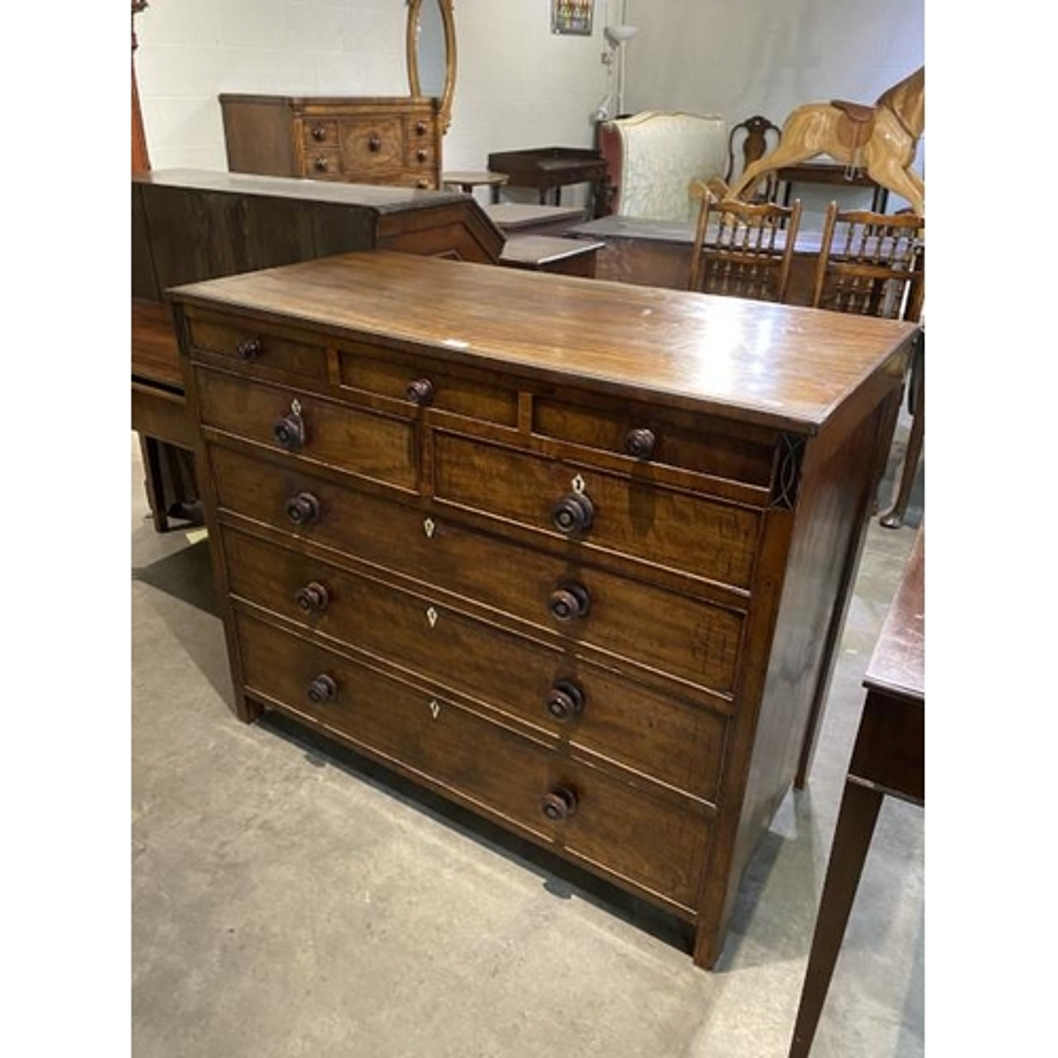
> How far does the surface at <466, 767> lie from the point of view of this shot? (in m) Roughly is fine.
Estimated at 2.22 meters.
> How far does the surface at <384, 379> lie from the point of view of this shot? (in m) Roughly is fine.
Estimated at 1.97 meters.
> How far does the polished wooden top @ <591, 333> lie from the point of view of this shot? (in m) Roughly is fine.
Estimated at 1.93 meters.
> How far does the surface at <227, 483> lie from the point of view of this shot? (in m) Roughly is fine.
Estimated at 2.31 meters.
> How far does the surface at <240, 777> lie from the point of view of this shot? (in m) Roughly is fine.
Estimated at 2.47 meters.
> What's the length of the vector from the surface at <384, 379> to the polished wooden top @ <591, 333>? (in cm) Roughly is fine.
Around 34 centimeters, point to point.
